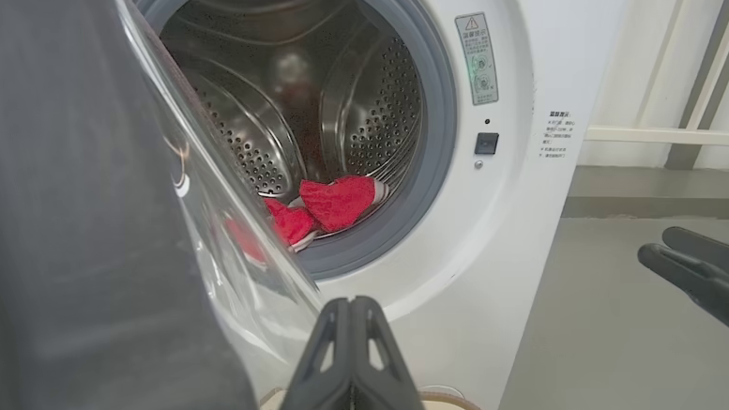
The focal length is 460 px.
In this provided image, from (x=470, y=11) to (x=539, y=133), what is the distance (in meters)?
0.131

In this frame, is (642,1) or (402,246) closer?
(402,246)

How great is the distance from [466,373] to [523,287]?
146 millimetres

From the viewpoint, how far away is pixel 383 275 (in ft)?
1.726

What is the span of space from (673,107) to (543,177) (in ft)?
4.339

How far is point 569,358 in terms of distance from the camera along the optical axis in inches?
32.14

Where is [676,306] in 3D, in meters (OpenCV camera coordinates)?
(0.663, 0.215, 0.965)

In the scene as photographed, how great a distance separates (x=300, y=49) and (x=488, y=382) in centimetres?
56.4

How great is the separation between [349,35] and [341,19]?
1.03 inches

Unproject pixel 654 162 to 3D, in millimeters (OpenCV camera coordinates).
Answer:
(1016, -146, 1628)

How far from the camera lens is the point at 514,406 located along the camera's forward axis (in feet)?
2.356

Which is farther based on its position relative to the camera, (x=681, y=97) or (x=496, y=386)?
(x=681, y=97)

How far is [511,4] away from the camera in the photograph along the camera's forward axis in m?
0.398

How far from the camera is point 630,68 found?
138.4 cm

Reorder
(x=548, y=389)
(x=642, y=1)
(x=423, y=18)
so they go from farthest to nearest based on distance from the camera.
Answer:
(x=642, y=1), (x=548, y=389), (x=423, y=18)

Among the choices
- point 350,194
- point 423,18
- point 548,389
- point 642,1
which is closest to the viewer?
point 423,18

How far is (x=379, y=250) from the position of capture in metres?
0.509

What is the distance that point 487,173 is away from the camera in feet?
1.575

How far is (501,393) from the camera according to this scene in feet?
2.017

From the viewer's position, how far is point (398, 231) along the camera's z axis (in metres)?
0.499

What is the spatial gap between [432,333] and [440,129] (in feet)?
0.820

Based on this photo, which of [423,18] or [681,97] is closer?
[423,18]

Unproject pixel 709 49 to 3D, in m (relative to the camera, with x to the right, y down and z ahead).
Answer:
(1.043, -0.471, 1.407)
